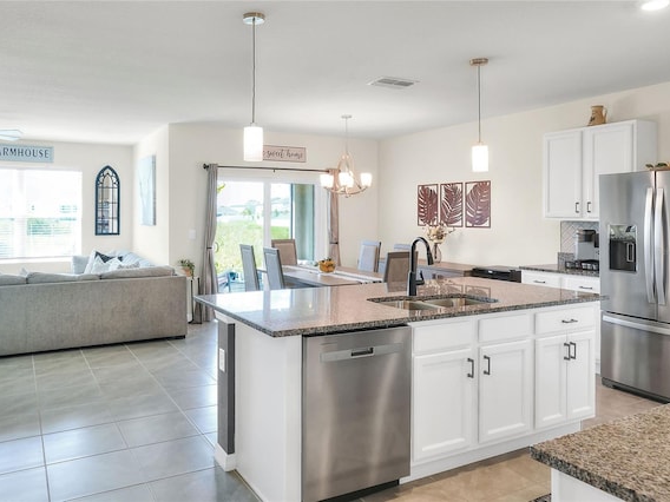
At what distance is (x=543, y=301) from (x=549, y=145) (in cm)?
282

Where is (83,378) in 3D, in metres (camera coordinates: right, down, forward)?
(-2.16, 1.10, 4.62)

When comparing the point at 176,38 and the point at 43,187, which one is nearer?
the point at 176,38

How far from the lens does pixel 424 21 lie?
3.39 metres

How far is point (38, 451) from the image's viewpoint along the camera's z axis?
317 cm

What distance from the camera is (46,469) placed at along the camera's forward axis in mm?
2951

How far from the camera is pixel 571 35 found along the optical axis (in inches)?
145

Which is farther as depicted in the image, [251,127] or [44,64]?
[44,64]

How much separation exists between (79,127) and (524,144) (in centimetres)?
568

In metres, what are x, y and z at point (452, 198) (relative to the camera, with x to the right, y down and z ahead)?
(1.52, -0.68, 7.11)

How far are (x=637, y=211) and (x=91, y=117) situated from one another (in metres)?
5.86

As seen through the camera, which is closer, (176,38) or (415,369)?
(415,369)

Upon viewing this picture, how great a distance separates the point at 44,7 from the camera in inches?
124

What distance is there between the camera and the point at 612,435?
4.28ft

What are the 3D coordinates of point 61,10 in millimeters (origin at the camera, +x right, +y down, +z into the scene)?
(-1613, -1424, 3171)

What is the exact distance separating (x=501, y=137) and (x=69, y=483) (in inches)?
217

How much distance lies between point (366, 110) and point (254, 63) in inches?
89.9

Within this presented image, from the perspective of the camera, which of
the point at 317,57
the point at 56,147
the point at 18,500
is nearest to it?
the point at 18,500

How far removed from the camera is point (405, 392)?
2735mm

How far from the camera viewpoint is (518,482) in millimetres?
2886

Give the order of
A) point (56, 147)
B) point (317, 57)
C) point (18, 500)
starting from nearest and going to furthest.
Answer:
point (18, 500) < point (317, 57) < point (56, 147)

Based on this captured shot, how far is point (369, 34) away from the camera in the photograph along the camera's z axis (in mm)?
3620

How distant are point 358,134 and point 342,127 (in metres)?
0.67
